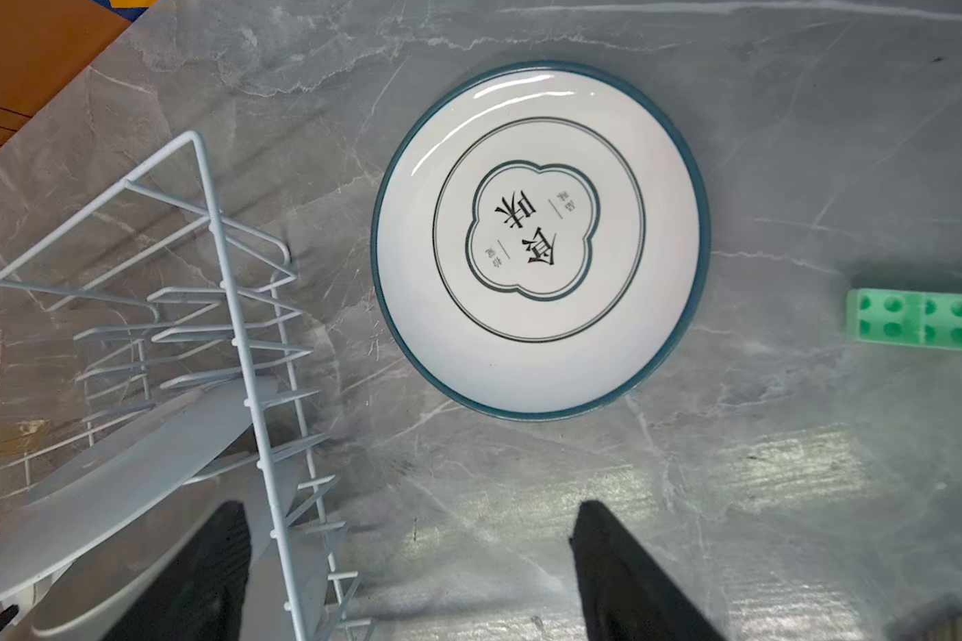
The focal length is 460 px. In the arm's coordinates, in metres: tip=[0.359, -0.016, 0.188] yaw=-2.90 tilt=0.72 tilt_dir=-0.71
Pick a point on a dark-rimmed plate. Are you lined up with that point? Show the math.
Dark-rimmed plate: at (537, 237)
Going straight down, the gripper lands at: (555, 394)
Error right in the picture ≈ -0.008 m
Error up in the picture ≈ 0.079 m
Picture right, in the arm's axes = (cos(yaw), sin(yaw)) = (cos(-2.90), sin(-2.90)) = (-0.971, -0.239)
Picture up, in the arm's axes = (-sin(yaw), cos(yaw)) = (0.239, -0.971)
Move = error right × picture right + error up × picture up = -0.008 × (-0.971, -0.239) + 0.079 × (0.239, -0.971) = (0.027, -0.075) m
New position = tip + move = (0.359, -0.016) + (0.027, -0.075) = (0.386, -0.091) m
Length of the move = √(0.027² + (-0.075)²) = 0.080 m
Lined up (within 0.02 m)? 0.080 ≥ 0.02, so no
